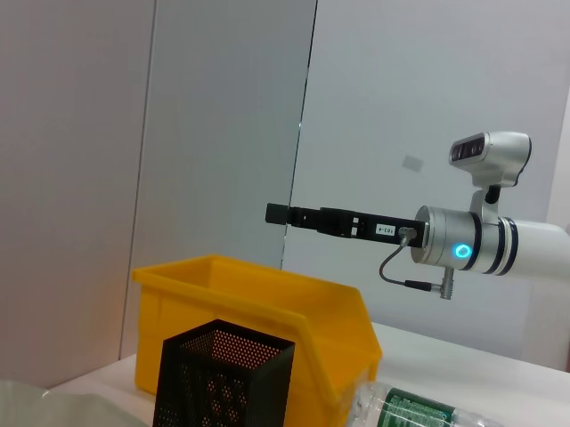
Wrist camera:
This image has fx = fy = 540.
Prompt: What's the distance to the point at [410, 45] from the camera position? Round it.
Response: Maybe 34 inches.

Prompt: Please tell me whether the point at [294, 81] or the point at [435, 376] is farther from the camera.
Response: The point at [294, 81], it's more distant.

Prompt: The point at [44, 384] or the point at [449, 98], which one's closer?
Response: That would be the point at [44, 384].

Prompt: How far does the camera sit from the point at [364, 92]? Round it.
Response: Its depth is about 36 inches.

